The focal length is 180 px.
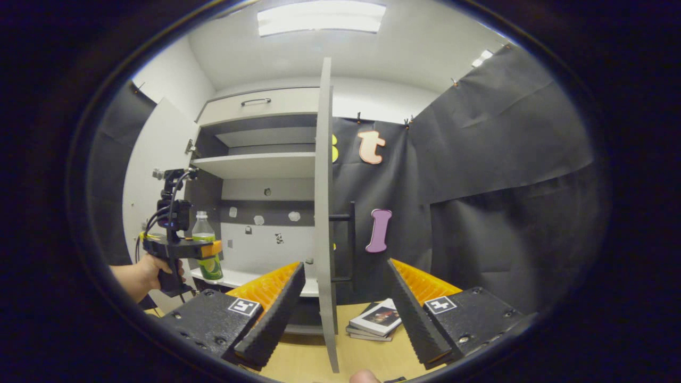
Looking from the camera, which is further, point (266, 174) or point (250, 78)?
point (250, 78)

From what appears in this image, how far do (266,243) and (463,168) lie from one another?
0.95 m

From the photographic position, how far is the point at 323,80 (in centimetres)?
22.4

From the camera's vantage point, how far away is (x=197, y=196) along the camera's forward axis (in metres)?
0.48

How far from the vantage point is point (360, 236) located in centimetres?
97.1

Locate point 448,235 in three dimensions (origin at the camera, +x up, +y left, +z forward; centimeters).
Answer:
(-24.4, -56.4, 76.0)

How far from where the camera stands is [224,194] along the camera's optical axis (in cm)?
64.9

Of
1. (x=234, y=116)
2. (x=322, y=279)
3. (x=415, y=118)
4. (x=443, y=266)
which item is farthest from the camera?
(x=415, y=118)

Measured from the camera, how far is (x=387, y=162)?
1090 mm

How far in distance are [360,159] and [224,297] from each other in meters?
1.08

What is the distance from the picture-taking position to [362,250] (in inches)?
37.62

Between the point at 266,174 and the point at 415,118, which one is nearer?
the point at 266,174

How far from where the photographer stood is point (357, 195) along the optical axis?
102.3 cm

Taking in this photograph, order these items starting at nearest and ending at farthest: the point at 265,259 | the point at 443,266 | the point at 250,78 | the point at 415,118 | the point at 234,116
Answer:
the point at 234,116 → the point at 265,259 → the point at 443,266 → the point at 415,118 → the point at 250,78

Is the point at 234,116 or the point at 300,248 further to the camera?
the point at 300,248

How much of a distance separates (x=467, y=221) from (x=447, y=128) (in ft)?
1.84

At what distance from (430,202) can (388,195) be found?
0.887 ft

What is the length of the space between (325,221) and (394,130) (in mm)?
1205

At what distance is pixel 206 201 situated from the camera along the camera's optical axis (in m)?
0.53

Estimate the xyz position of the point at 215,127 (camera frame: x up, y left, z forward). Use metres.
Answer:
(0.292, 0.488, 0.473)

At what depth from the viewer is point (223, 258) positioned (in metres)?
0.59

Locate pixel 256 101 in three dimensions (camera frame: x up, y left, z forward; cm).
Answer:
(38.5, 31.4, 47.8)

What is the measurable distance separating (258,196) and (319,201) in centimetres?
57.7
